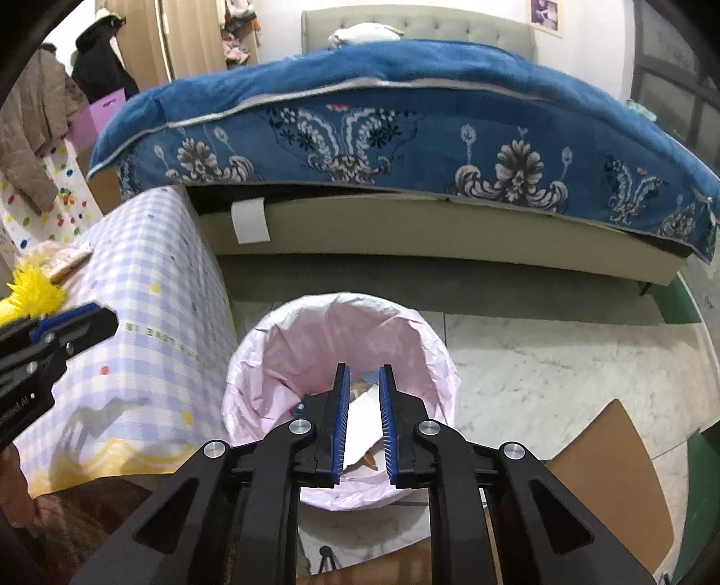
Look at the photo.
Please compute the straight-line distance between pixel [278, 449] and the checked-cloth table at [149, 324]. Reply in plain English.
A straight line from pixel [278, 449] to the checked-cloth table at [149, 324] would be 0.241 m long.
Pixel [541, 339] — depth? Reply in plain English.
The z-distance from the camera to pixel [541, 339] is 0.611 m.
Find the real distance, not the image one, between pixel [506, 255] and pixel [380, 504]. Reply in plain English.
The direct distance between pixel [506, 255] and pixel [380, 504] works out to 0.566 m.
